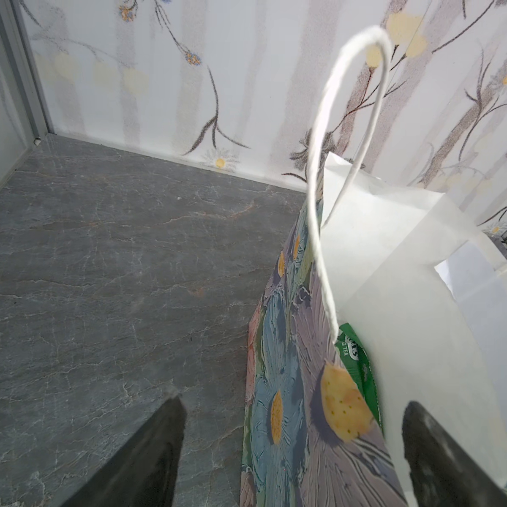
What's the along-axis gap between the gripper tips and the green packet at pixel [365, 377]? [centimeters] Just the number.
16.0
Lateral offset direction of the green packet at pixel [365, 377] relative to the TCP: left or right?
right
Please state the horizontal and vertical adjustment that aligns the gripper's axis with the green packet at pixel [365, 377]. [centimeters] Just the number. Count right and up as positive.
(8.2, -17.1)
